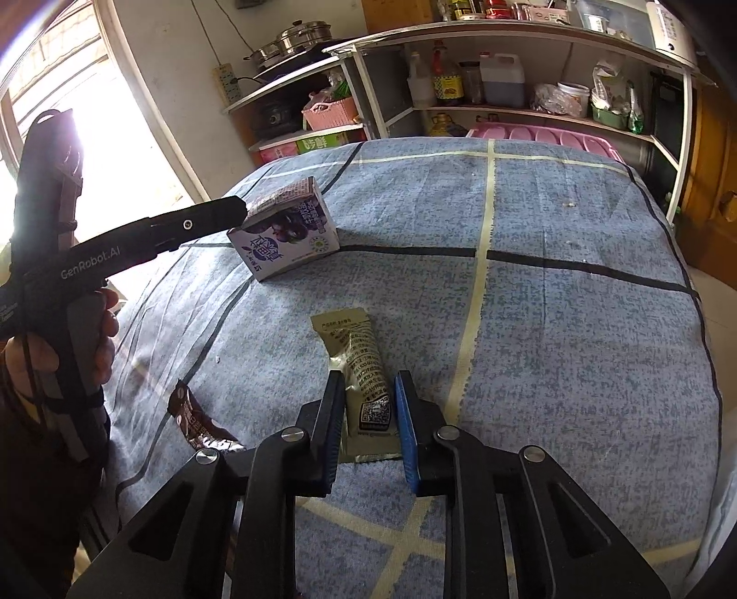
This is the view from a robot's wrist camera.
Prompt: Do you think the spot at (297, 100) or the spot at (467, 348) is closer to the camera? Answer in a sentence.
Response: That would be the spot at (467, 348).

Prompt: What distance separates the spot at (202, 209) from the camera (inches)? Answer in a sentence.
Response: It's about 5.0 inches away.

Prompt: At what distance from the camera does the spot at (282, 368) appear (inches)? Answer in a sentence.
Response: The camera is 6.0 inches from the spot at (282, 368).

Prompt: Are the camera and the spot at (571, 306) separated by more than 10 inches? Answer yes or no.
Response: No.

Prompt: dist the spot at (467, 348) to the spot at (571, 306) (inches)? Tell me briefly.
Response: 2.5 inches or so.

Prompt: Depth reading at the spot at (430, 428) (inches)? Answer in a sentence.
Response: Its depth is about 3.2 inches.

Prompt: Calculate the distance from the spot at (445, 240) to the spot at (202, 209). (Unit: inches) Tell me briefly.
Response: 5.8 inches or so.

